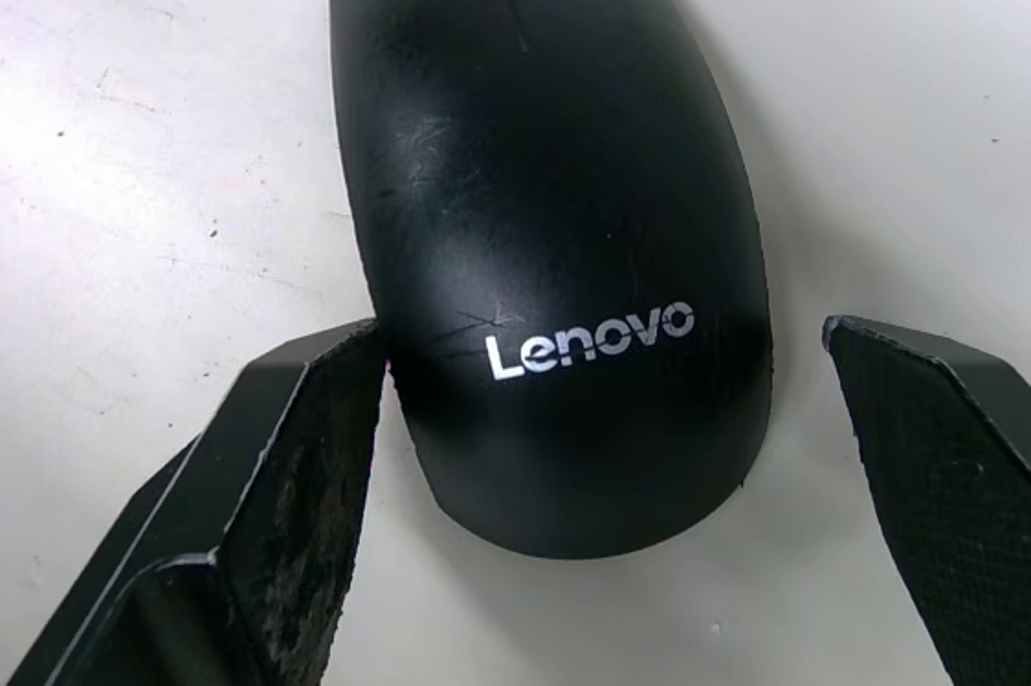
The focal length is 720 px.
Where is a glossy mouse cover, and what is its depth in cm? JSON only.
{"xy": [558, 228], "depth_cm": 9.3}
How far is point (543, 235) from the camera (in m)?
0.09
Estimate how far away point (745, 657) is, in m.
0.09
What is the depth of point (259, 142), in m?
0.12
